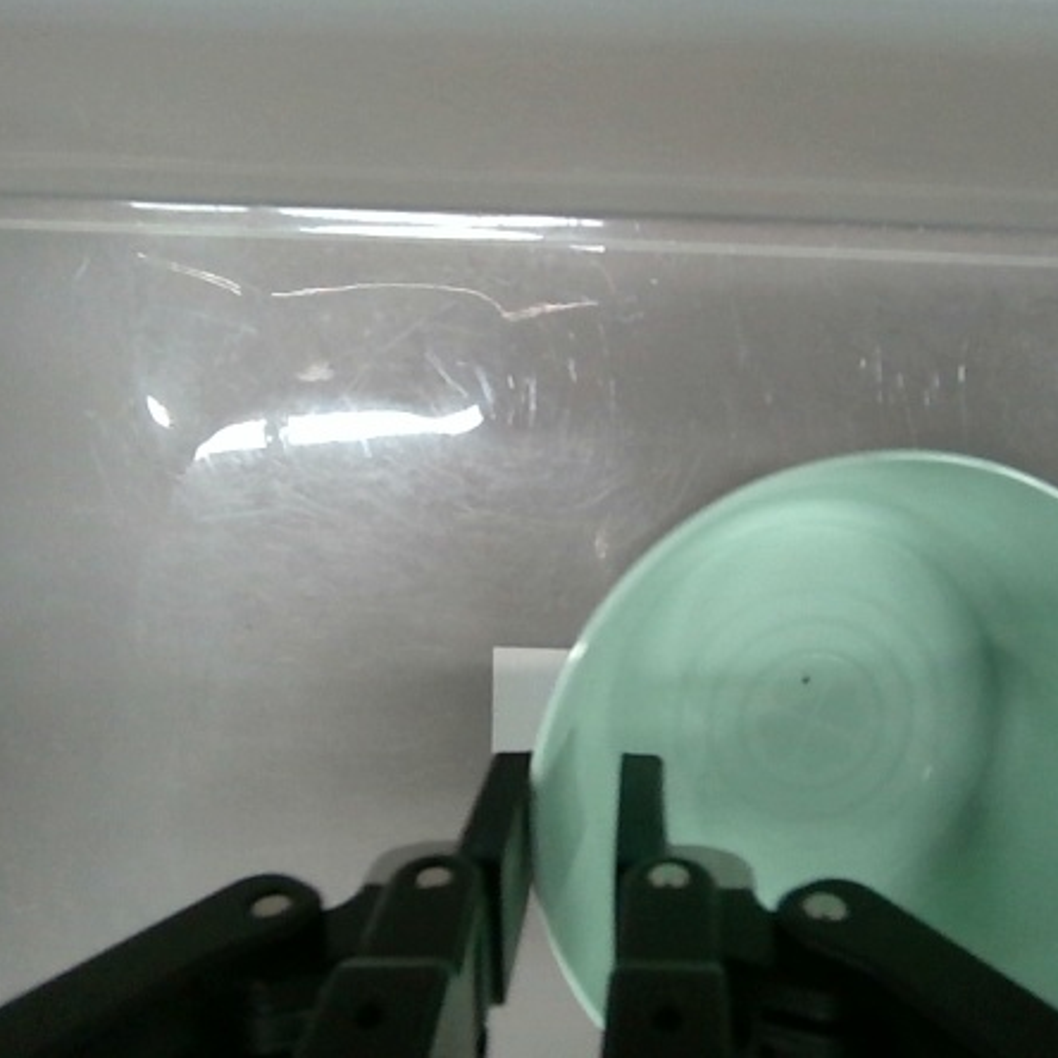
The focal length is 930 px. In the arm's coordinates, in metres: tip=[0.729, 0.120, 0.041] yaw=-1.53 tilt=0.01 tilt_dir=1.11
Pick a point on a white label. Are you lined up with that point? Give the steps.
White label: pixel (525, 682)
Where the gripper would land: (573, 845)
Gap right in the picture ≈ -0.013 m
Gap up in the picture ≈ 0.019 m
Picture right, in the arm's axes = (cos(yaw), sin(yaw)) = (cos(-1.53), sin(-1.53)) = (0.041, -0.999)
Picture up, in the arm's axes = (-sin(yaw), cos(yaw)) = (0.999, 0.041)
Move = gap right × picture right + gap up × picture up = -0.013 × (0.041, -0.999) + 0.019 × (0.999, 0.041) = (0.018, 0.014) m
Goal = tip + move = (0.729, 0.120) + (0.018, 0.014) = (0.747, 0.134) m
Length of the move = √(0.018² + 0.014²) = 0.023 m
Lined up (within 0.02 m)? 0.023 ≥ 0.02, so no
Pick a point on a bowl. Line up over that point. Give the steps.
Bowl: pixel (911, 727)
Where the gripper would land: (573, 845)
Gap right in the picture ≈ 0.072 m
Gap up in the picture ≈ 0.006 m
Picture right, in the arm's axes = (cos(yaw), sin(yaw)) = (cos(-1.53), sin(-1.53)) = (0.041, -0.999)
Picture up, in the arm's axes = (-sin(yaw), cos(yaw)) = (0.999, 0.041)
Move = gap right × picture right + gap up × picture up = 0.072 × (0.041, -0.999) + 0.006 × (0.999, 0.041) = (0.009, -0.072) m
Goal = tip + move = (0.729, 0.120) + (0.009, -0.072) = (0.738, 0.048) m
Length of the move = √(0.009² + (-0.072)²) = 0.073 m
Lined up before moving (within 0.02 m)? 0.073 ≥ 0.02, so no
